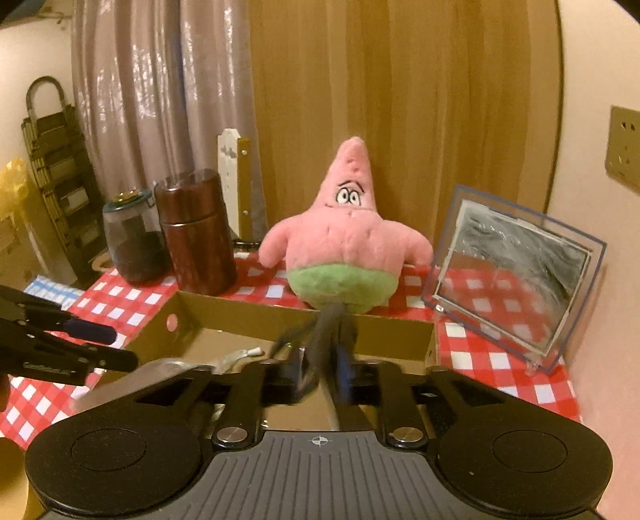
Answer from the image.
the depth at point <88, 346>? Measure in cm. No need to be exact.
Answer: 17 centimetres
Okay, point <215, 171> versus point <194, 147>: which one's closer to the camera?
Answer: point <215, 171>
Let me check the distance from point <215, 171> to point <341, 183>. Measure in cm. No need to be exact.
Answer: 20 centimetres
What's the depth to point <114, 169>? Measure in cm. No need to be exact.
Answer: 155 centimetres
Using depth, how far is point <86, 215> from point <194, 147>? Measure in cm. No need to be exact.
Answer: 115 centimetres
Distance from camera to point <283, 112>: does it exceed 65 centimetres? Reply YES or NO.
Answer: NO
